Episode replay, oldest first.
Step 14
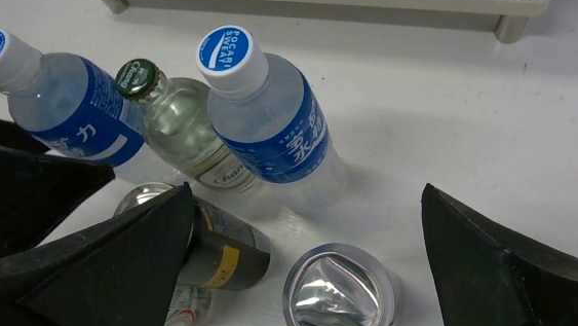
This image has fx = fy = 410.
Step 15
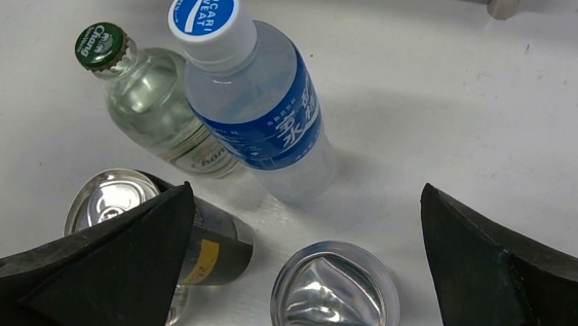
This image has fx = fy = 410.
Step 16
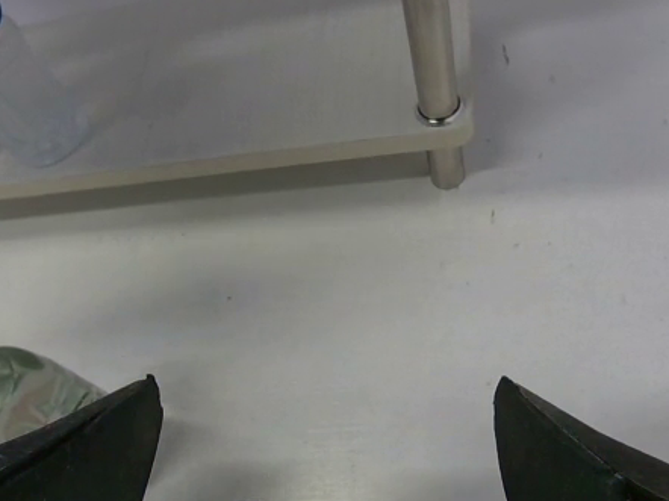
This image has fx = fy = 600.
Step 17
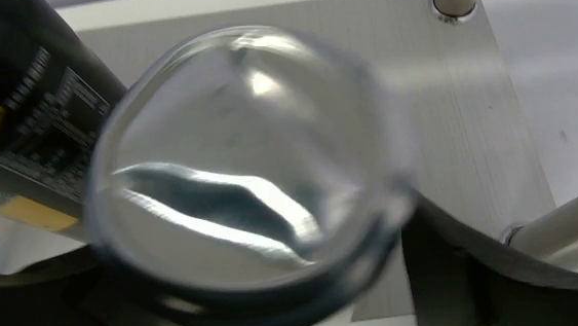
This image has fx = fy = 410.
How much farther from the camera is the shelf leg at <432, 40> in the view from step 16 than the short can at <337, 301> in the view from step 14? 0.128 metres.
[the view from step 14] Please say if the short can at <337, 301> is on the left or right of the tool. Right.
